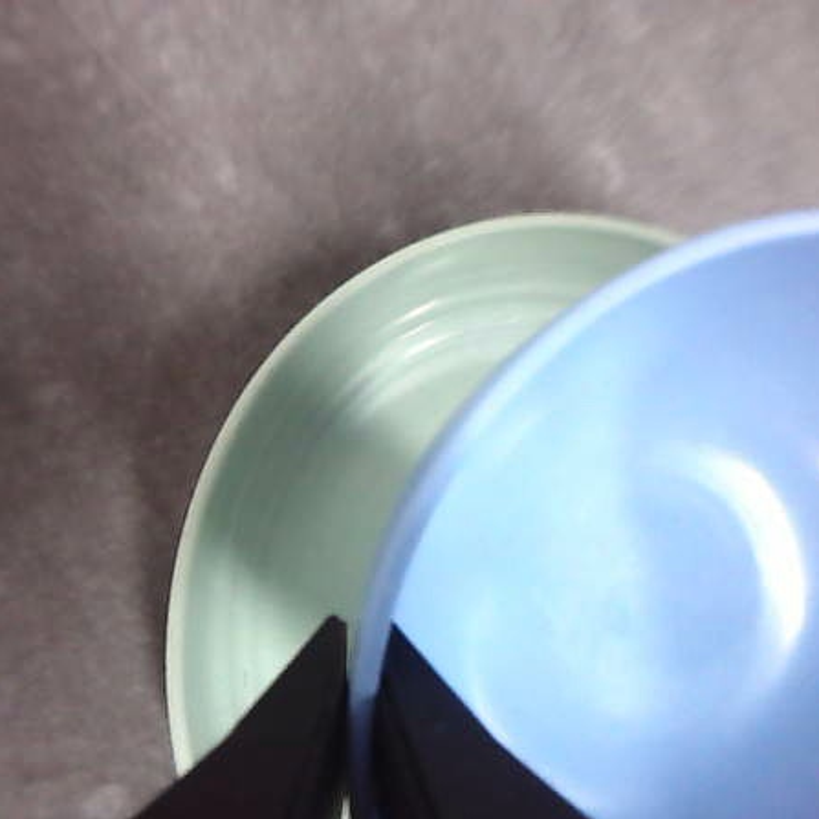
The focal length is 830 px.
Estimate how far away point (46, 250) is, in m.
0.191
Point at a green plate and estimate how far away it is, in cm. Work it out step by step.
Position in the image: (328, 431)
Opposite edges: (167, 661), (541, 214)
Apparent size = sqrt((541 - 167)**2 + (661 - 214)**2) = 583 px
Real size ~ 12.9 cm
Distance = focal length * real size / apparent size = 830 * 12.9 / 583 = 18.4 cm
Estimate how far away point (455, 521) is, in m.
0.146
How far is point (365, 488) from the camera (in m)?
0.197
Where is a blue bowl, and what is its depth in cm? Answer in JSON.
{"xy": [658, 557], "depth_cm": 16.2}
